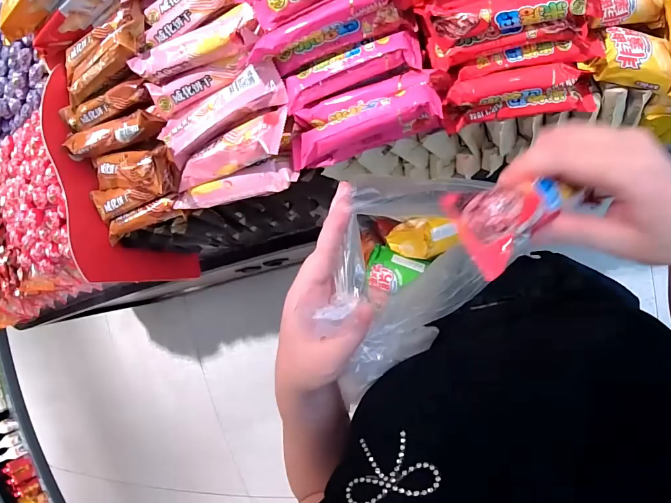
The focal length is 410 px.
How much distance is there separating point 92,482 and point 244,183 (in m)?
2.50

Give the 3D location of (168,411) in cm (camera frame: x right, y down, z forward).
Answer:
(-85.3, 75.8, 176.7)

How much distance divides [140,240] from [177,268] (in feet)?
0.34

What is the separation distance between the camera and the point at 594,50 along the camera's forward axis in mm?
244

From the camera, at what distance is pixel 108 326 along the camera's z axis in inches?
76.37

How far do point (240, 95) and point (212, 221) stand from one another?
178 mm

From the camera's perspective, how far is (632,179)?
0.14 metres

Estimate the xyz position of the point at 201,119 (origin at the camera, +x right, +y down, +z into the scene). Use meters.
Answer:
(-0.121, -0.116, 0.334)

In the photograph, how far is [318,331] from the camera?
0.847 feet

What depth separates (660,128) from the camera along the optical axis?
320 millimetres

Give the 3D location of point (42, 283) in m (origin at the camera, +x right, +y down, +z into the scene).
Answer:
(-0.538, 0.044, 0.591)

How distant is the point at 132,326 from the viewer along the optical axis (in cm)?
187.4

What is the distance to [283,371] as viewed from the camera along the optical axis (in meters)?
0.28

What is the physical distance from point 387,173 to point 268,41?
0.18m

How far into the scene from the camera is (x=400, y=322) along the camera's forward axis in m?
0.29

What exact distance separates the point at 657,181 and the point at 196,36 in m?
0.35

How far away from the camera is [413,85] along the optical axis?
295mm
